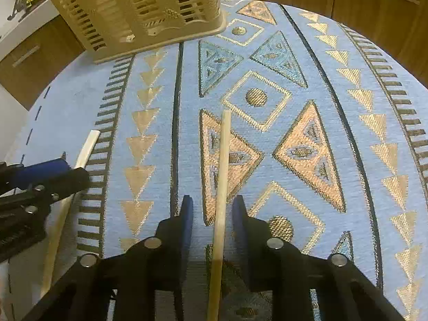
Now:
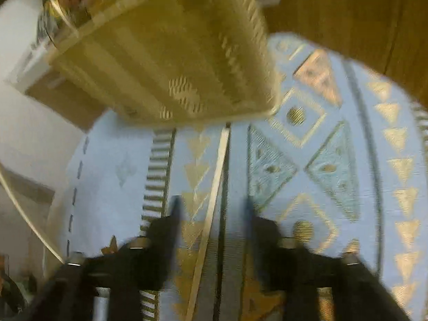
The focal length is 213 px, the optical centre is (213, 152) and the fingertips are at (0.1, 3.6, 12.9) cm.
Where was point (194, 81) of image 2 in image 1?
out of view
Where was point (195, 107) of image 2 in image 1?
[155, 26]
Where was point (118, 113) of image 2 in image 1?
[85, 53]
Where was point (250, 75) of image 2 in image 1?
out of view
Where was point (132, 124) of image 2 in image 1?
[95, 61]
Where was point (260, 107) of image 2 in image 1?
[208, 22]
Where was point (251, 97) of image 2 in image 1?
[202, 12]
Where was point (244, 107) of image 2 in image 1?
[196, 22]
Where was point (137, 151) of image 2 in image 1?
[97, 77]
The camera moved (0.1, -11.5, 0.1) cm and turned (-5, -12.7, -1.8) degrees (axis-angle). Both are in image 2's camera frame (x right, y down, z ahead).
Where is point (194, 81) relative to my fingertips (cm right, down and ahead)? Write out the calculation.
Same point in image 1: out of view, so can't triangulate
Depth by eye ≈ 15.4 cm
Right of the camera ≈ -1.4 cm
Down from the camera ≈ -5.3 cm
From the fingertips = (right, down, depth) − fingertips = (-1.4, -5.3, 15.4) − (0.1, 3.6, 12.9) = (-1.5, -8.9, 2.5) cm
Between the fingers? no
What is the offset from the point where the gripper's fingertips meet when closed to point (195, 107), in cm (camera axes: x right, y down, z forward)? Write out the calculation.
Same point in image 1: (155, 26)
Lens distortion: too large to triangulate
Depth by eye ≈ 18.9 cm
Right of the camera = (x − centre x) × depth / focal length = (195 − 213) × 18.9 / 213 = -1.6 cm
Down from the camera = (y − centre y) × depth / focal length = (107 − 152) × 18.9 / 213 = -4.0 cm
From the fingertips = (right, down, depth) − fingertips = (-1.6, -4.0, 18.9) − (0.1, 3.6, 12.9) = (-1.7, -7.6, 6.0) cm
Between the fingers? no
